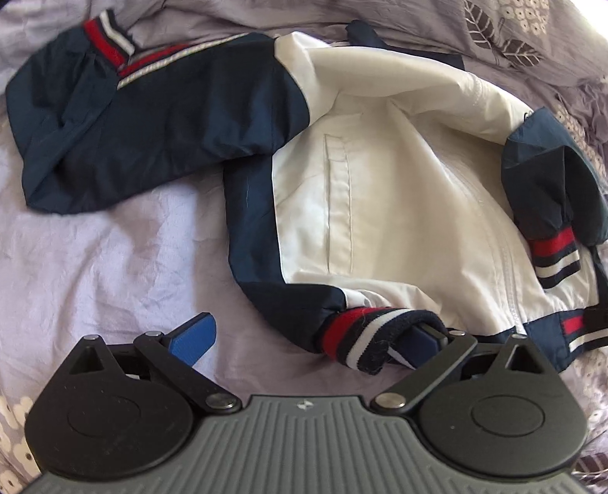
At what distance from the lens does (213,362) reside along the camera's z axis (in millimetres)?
147

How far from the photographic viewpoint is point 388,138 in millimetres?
229

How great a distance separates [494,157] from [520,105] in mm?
67

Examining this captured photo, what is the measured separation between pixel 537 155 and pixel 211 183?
24.7 centimetres

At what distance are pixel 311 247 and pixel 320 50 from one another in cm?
14.8

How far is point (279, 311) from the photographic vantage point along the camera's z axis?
0.151 meters

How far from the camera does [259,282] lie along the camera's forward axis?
161 millimetres

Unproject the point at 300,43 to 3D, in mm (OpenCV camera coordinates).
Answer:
(-3, -153, 178)

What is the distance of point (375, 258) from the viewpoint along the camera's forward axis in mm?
193

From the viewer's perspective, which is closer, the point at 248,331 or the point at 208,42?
the point at 248,331

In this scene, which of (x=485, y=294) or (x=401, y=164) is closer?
(x=485, y=294)

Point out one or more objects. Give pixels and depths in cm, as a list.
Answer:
- wrinkled lavender bedsheet [105, 260]: 15.2 cm

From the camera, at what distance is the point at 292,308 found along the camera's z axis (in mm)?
148

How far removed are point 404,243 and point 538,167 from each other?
0.120 metres

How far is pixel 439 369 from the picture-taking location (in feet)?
0.231

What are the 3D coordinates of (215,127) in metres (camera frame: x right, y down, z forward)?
(-0.059, -0.080, 0.175)

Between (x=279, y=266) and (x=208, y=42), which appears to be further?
(x=208, y=42)

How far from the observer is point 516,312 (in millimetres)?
147
